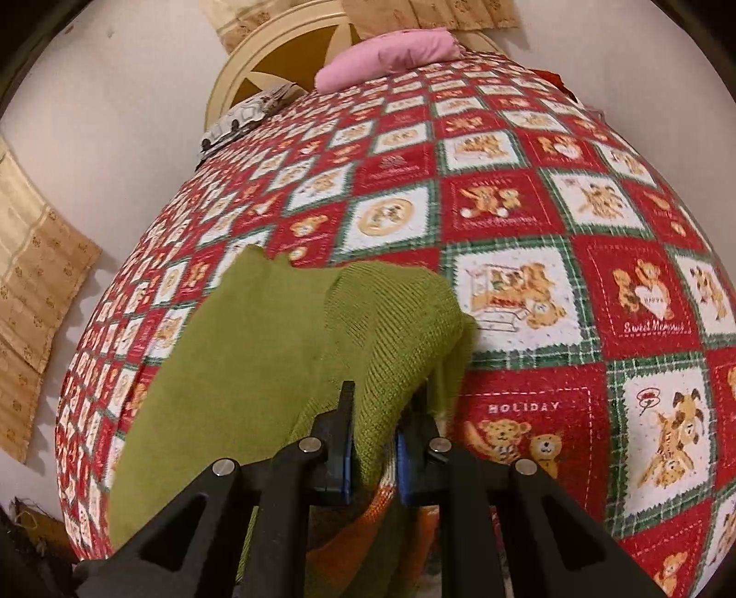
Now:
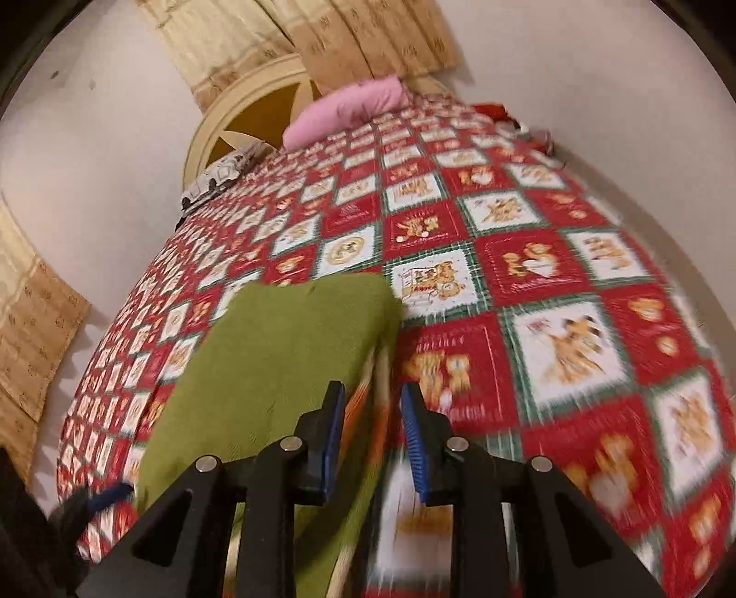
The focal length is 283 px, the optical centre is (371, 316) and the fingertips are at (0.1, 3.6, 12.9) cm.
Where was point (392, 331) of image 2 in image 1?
[455, 366]
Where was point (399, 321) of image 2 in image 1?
[466, 351]
